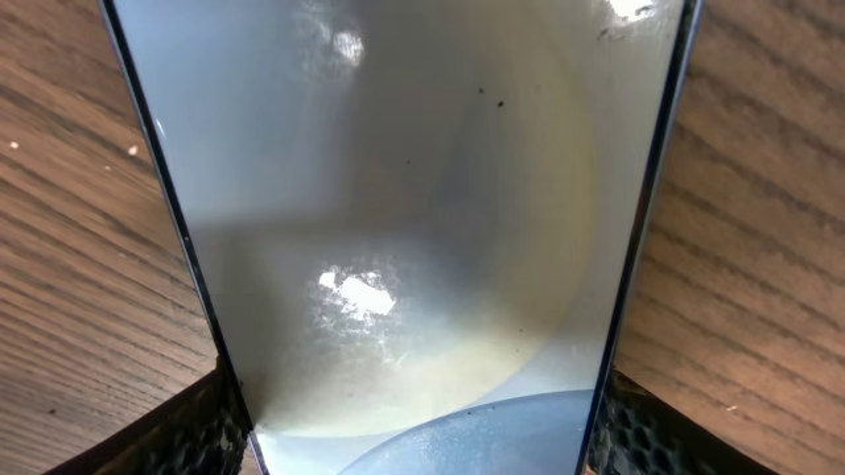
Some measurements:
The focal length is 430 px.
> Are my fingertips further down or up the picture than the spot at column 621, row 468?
Up
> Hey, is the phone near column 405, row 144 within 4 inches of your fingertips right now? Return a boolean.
True
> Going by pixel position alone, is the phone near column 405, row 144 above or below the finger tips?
Above
